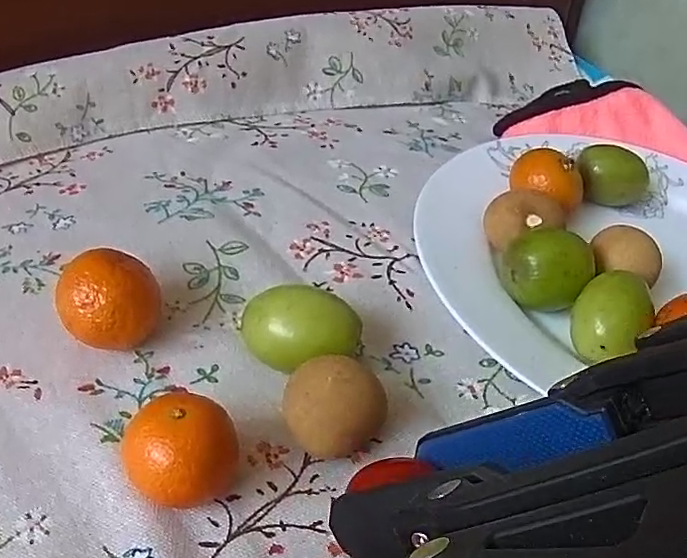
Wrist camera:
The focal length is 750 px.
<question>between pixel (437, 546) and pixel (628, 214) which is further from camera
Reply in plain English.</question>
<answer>Pixel (628, 214) lies farther out.</answer>
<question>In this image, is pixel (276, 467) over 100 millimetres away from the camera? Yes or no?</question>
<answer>yes</answer>
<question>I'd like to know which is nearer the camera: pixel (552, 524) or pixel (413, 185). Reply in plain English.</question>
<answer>That would be pixel (552, 524).</answer>
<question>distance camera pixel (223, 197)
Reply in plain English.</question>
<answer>It's 304 millimetres away.</answer>
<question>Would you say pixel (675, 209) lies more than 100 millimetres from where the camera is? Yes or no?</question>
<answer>yes</answer>
